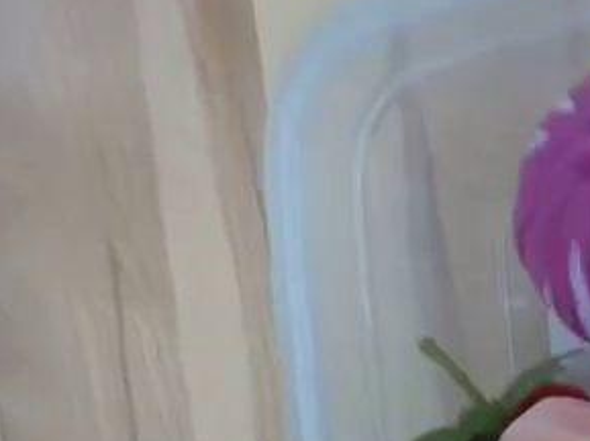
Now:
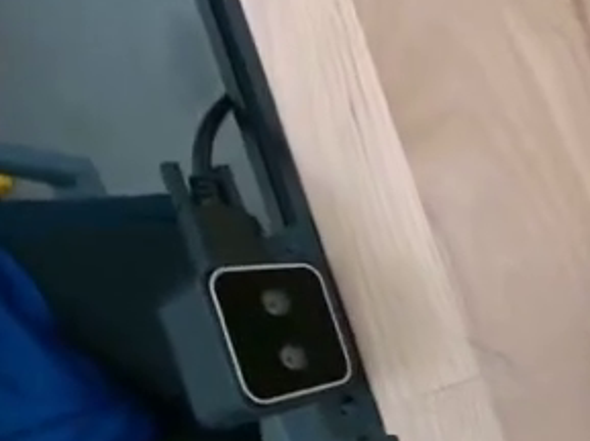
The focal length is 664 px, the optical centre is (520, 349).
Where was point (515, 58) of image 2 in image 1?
[75, 332]
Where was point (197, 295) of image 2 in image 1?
out of view
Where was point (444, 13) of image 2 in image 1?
[35, 273]
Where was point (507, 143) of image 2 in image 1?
[61, 401]
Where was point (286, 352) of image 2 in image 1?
out of view
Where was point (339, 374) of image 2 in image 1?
out of view
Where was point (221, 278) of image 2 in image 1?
out of view
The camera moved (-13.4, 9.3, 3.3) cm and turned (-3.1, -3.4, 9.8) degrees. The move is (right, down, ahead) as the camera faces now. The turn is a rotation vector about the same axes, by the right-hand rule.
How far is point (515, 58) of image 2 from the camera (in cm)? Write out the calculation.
Match in image 1: (75, 332)
Lens distortion: small
Without the rotation = (75, 332) rotated by (3.1, 3.4, -9.8) degrees = (130, 367)
Shift in x = 130 - 515 = -385 px
Pixels from centre = 130 - 520 = -390 px
Depth = (focal length * move right - pixels from centre * move ahead) / shift = (664 * (-13.4) - (-390) * 3.3) / (-385) = (-8897.6 - (-1287)) / (-385) = -7610.6 / (-385) = 19.8 cm
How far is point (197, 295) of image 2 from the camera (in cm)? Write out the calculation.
Match in image 1: out of view, so can't triangulate
Depth by eye: about 19.0 cm
